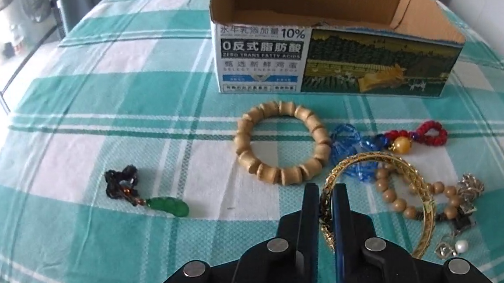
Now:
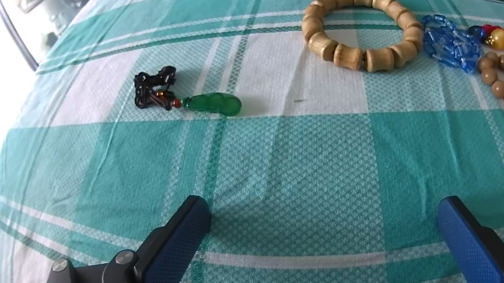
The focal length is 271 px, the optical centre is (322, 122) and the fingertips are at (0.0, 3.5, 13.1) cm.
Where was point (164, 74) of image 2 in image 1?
[128, 173]
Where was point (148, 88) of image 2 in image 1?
[116, 182]
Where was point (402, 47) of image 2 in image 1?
[309, 166]
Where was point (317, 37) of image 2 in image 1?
[245, 156]
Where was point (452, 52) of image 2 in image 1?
[352, 166]
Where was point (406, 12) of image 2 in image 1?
[319, 127]
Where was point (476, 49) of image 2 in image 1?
[374, 161]
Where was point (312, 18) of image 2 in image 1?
[242, 135]
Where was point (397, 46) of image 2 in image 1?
[305, 165]
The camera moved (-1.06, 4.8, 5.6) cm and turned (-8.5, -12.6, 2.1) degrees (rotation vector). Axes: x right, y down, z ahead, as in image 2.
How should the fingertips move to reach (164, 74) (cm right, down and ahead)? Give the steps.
Same point in image 1: (128, 173)
Lens distortion: too large to triangulate
Depth by eye ≈ 14.7 cm
Right of the camera ≈ -9.9 cm
Down from the camera ≈ -3.0 cm
Offset = (right, down, depth) − fingertips = (-9.9, -3.0, 14.7) − (0.0, 3.5, 13.1) = (-9.9, -6.5, 1.6) cm
Between the fingers? no
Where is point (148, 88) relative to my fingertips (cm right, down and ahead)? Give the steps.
Same point in image 1: (116, 182)
Lens distortion: too large to triangulate
Depth by eye ≈ 14.2 cm
Right of the camera ≈ -10.8 cm
Down from the camera ≈ -2.2 cm
Offset = (right, down, depth) − fingertips = (-10.8, -2.2, 14.2) − (0.0, 3.5, 13.1) = (-10.8, -5.7, 1.1) cm
Between the fingers? no
